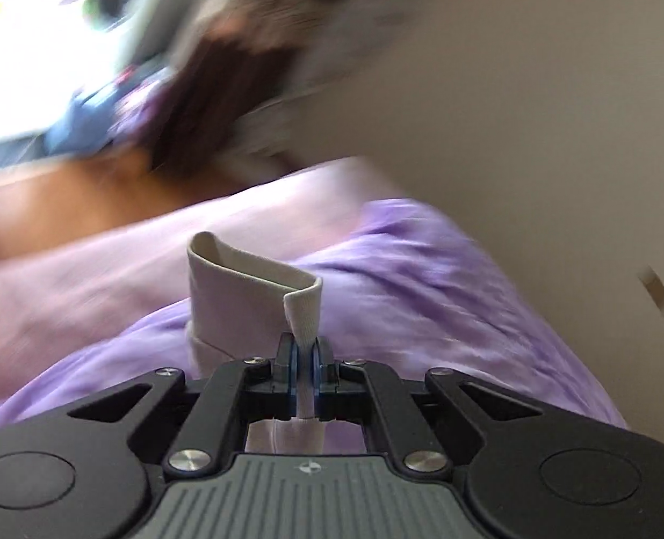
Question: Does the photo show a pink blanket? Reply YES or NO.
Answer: YES

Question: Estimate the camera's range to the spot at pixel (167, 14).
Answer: About 53.7 inches

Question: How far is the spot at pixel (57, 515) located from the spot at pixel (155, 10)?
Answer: About 71.9 inches

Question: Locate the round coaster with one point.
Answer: Not in frame

